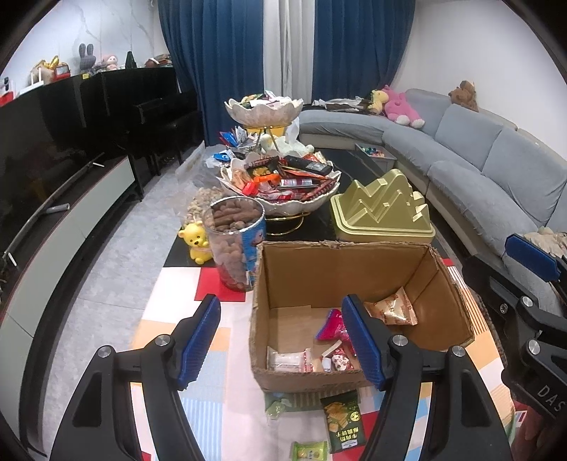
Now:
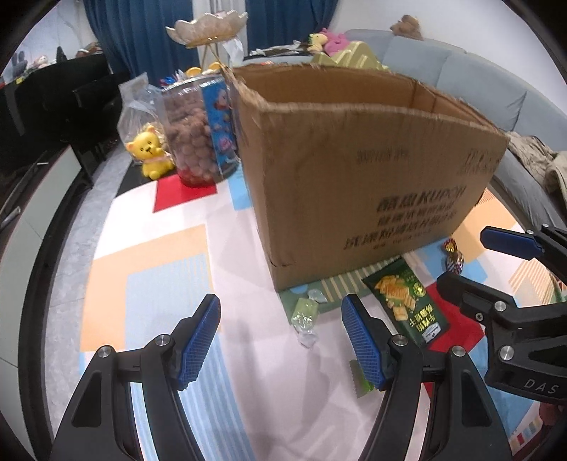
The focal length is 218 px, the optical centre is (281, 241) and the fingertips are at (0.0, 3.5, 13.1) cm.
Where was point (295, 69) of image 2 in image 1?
[313, 247]
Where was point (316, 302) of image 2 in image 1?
[284, 406]
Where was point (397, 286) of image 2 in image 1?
[340, 411]
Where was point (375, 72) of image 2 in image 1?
[388, 244]
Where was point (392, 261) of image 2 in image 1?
[348, 391]
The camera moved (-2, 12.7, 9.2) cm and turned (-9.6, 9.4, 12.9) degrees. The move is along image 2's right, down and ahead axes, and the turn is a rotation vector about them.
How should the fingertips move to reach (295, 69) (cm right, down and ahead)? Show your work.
In image 1: (313, 247)
Lens distortion: too large to triangulate
Estimated depth ≈ 16.1 cm
Right of the camera ≈ 1.3 cm
Down from the camera ≈ -16.4 cm
Offset = (right, down, depth) − fingertips = (1.3, -16.4, 16.1) − (0.0, 3.5, 13.1) = (1.3, -19.9, 3.0) cm
Between the fingers? no
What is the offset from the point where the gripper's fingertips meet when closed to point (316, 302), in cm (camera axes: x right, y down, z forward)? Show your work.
In image 1: (284, 406)
Lens distortion: too large to triangulate
Estimated depth ≈ 17.3 cm
Right of the camera ≈ 2.9 cm
Down from the camera ≈ 5.1 cm
Offset = (right, down, depth) − fingertips = (2.9, 5.1, 17.3) − (0.0, 3.5, 13.1) = (2.9, 1.6, 4.2) cm
Between the fingers? no
